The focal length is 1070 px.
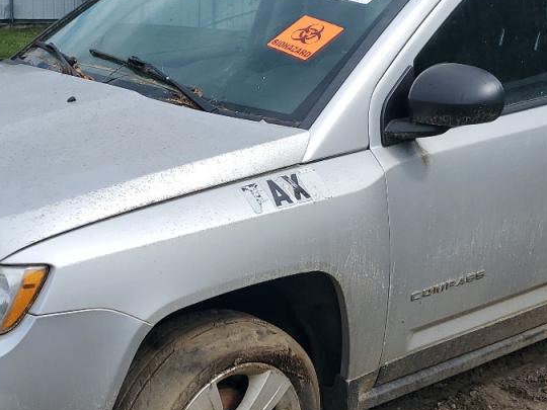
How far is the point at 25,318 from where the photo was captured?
2.58 metres

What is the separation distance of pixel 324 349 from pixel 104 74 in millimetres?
1232

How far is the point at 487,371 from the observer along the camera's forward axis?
15.8ft

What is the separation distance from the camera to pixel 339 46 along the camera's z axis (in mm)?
3475

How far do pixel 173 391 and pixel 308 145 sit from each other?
2.75ft

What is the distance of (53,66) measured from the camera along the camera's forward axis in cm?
399

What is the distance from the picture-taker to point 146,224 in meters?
2.78

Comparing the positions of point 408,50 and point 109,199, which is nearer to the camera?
point 109,199

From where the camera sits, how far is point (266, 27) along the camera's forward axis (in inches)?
144

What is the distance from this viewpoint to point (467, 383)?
184 inches

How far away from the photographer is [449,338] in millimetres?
3783

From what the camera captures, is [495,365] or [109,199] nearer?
[109,199]

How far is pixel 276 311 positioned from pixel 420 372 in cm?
68

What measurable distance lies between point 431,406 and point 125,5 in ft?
6.71

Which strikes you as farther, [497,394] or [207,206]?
[497,394]

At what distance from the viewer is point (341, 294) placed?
3.28m

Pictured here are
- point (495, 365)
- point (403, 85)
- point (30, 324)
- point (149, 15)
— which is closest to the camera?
point (30, 324)

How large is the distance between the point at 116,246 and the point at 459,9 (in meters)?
1.61

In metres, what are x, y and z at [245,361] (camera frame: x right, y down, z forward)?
(-0.08, 0.45, 3.03)

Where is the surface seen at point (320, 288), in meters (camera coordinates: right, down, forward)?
(0.14, 0.26, 3.31)

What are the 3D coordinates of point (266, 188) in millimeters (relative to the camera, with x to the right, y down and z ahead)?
(-19, -46, 3057)

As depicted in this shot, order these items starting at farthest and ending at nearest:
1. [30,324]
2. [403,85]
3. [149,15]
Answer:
[149,15], [403,85], [30,324]
